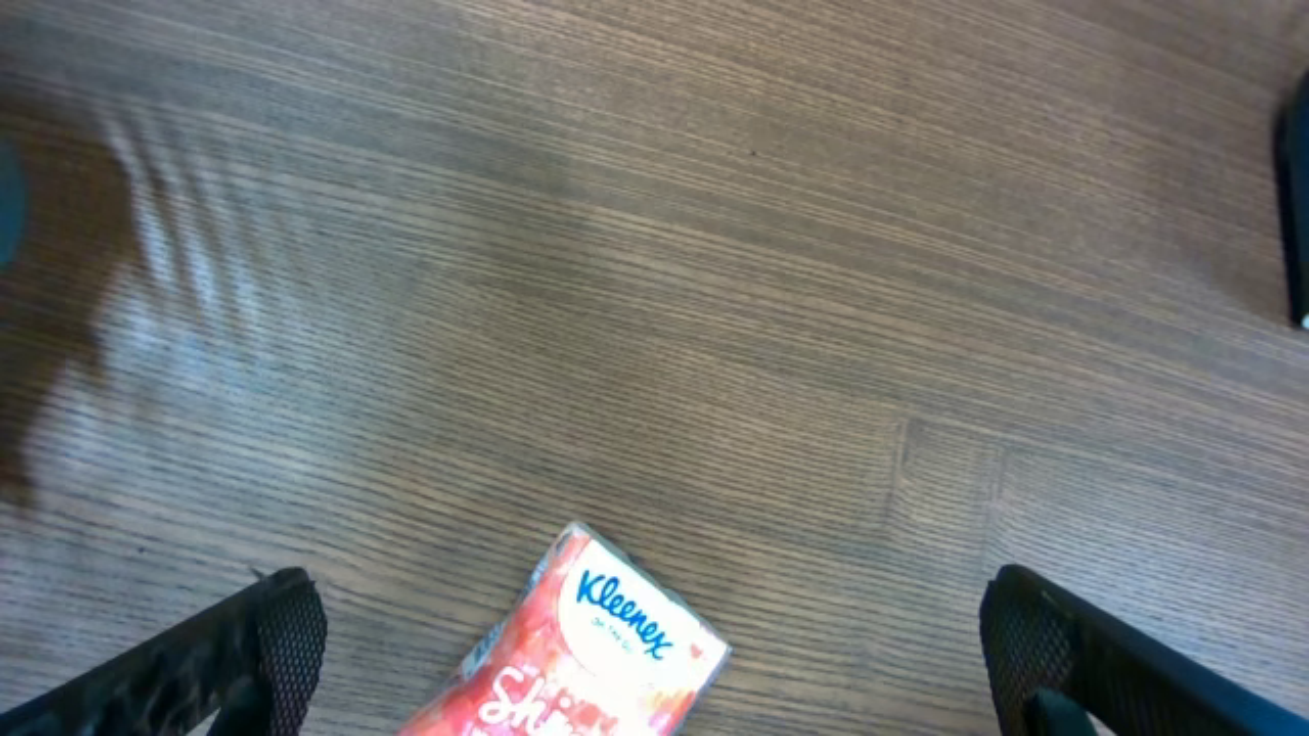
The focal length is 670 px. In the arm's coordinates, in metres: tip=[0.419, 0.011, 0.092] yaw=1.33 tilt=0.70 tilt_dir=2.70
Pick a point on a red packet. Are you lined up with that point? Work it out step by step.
Red packet: at (602, 657)
Spot straight below the gripper: (601, 570)
Offset right in the picture ~ 0.001 m
Offset up in the picture ~ -0.020 m
Picture right, in the arm's axes = (cos(yaw), sin(yaw)) = (cos(1.33), sin(1.33)) = (0.238, 0.971)
Picture up, in the arm's axes = (-sin(yaw), cos(yaw)) = (-0.971, 0.238)
Move = offset right * picture right + offset up * picture up = 0.001 * (0.238, 0.971) + (-0.020) * (-0.971, 0.238) = (0.020, -0.004) m
Target = tip + move = (0.419, 0.011) + (0.020, -0.004) = (0.439, 0.007) m
Distance to move = sqrt(0.020**2 + (-0.004)**2) = 0.02040 m
Lined up (within 0.02 m)? 0.02040 >= 0.02, so no
